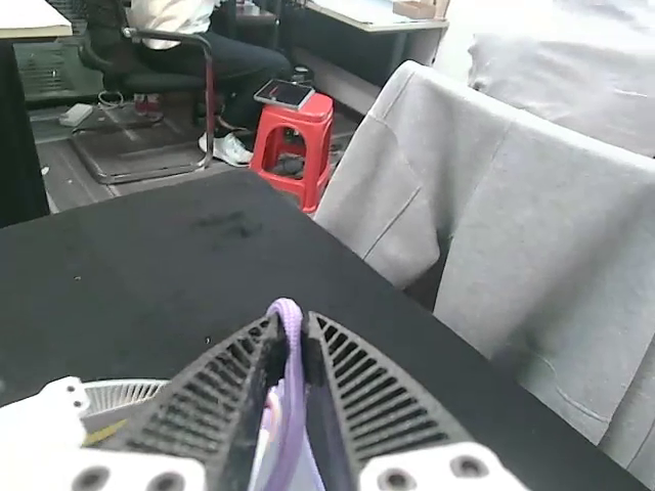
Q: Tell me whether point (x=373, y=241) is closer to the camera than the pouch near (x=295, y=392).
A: no
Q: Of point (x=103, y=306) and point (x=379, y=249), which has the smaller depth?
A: point (x=103, y=306)
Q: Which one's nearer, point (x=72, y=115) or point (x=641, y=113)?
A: point (x=641, y=113)
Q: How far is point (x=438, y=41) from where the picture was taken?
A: roughly 96.9 inches
